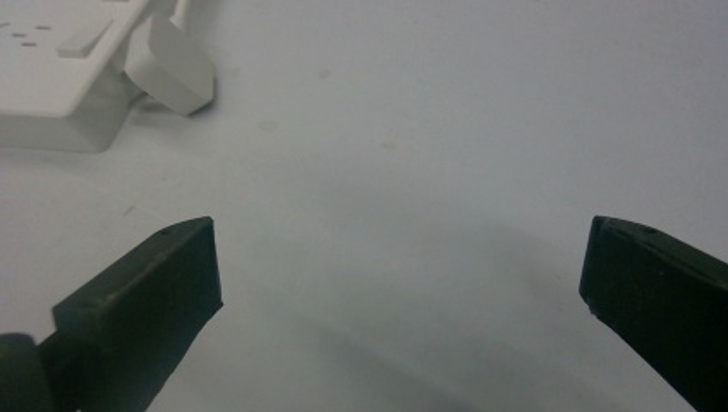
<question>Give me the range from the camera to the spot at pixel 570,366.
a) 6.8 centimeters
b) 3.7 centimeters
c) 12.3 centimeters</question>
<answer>c</answer>
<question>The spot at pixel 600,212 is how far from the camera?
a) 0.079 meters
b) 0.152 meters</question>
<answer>b</answer>
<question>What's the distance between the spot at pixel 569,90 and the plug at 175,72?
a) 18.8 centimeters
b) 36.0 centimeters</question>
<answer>a</answer>
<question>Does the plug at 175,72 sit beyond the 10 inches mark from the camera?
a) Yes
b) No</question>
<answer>b</answer>
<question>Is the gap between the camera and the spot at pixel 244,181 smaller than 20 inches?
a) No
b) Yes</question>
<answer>b</answer>
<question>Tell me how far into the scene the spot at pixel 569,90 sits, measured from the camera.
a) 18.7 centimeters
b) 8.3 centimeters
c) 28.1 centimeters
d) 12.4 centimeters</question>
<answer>a</answer>
